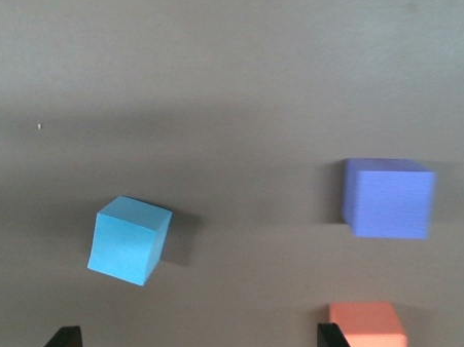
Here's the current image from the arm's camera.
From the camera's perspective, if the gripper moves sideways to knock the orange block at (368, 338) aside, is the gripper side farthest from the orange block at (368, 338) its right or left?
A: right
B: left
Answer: B: left
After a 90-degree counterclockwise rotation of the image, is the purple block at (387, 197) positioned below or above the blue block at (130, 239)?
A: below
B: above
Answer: B: above
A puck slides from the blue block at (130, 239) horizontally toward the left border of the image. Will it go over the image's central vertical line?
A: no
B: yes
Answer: A: no
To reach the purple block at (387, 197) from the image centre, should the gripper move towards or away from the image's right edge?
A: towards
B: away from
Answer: A: towards
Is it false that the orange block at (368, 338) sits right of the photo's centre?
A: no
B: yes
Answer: A: no
